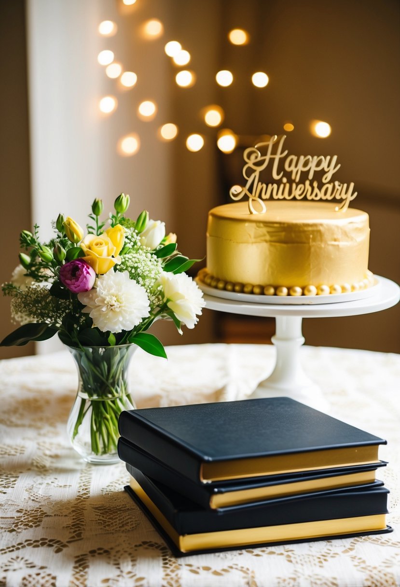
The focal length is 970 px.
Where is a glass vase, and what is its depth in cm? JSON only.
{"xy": [100, 401], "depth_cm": 107.4}
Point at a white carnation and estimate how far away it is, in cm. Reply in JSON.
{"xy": [116, 302], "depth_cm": 98.8}
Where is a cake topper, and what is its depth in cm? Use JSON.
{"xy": [295, 171], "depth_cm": 136.3}
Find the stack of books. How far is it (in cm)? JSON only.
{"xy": [252, 475], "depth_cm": 86.5}
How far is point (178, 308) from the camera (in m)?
1.046
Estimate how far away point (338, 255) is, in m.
1.221
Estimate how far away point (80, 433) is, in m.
1.081
